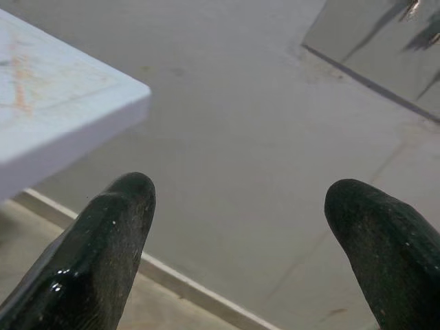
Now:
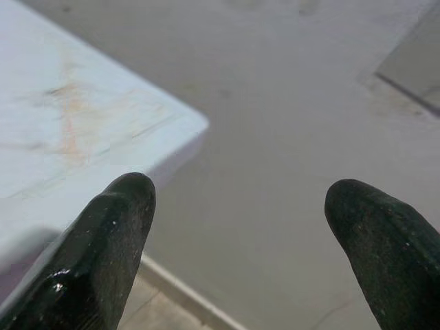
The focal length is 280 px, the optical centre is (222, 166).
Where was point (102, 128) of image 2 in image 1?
[48, 91]
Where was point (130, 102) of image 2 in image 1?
[75, 73]
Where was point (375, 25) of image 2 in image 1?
[296, 1]
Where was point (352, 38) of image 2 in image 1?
[279, 13]
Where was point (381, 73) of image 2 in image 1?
[307, 44]
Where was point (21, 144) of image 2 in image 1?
out of view
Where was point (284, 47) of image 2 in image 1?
[222, 25]
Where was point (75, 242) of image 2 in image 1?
on the gripper
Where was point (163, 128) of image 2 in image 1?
[106, 93]
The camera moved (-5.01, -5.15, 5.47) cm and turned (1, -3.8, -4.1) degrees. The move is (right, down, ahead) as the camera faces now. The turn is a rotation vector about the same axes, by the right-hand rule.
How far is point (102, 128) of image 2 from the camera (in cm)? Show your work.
Same point in image 1: (48, 91)
Lens distortion: small
Corrected for the turn = (48, 91) rotated by (-1, 3.8, 4.1) degrees = (79, 88)
Disparity in y = 88 - 128 = -40 px
Pixels from centre = 88 - 166 = -78 px
Depth = (focal length × move down - pixels from centre × move ahead) / disparity = (280 × (-5.15) - (-78) × 5.47) / (-40) = (-1442 - (-426.66)) / (-40) = -1015.34 / (-40) = 25.4 cm
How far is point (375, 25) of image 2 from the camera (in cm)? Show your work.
Same point in image 1: (296, 1)
Lens distortion: small
Corrected for the turn = (296, 1) rotated by (-1, 3.8, 4.1) degrees = (327, 11)
Disparity in x = 327 - 375 = -48 px
Pixels from centre = 327 - 222 = 105 px
Depth = (focal length × move right - pixels from centre × move ahead) / disparity = (280 × (-5.01) - 105 × 5.47) / (-48) = (-1402.8 - 574.35) / (-48) = -1977.15 / (-48) = 41.2 cm
